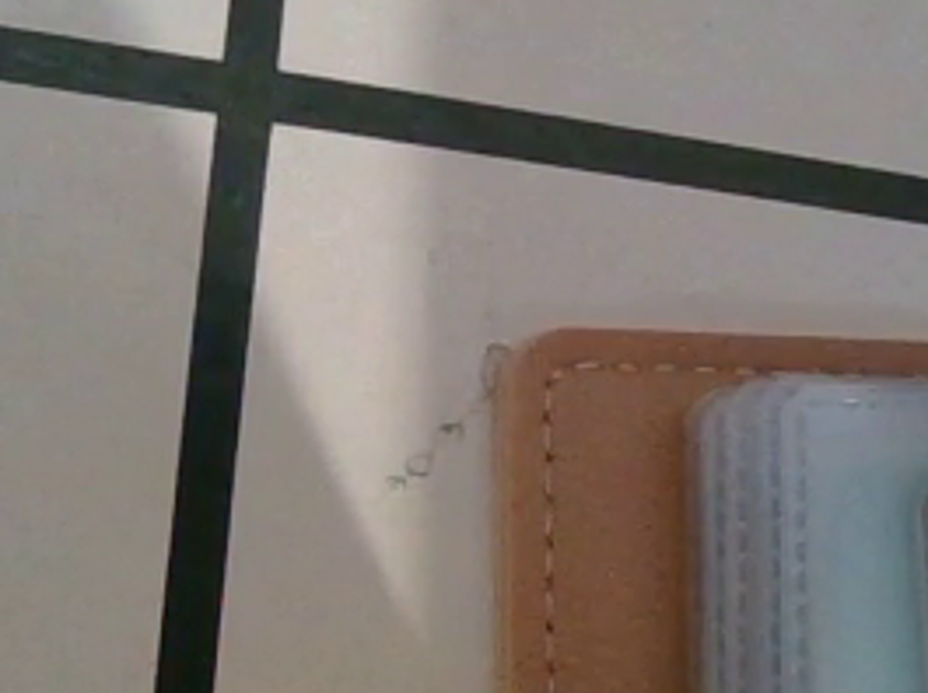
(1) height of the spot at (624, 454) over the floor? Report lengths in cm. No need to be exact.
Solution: 0 cm
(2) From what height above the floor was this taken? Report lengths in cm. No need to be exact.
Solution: 10 cm
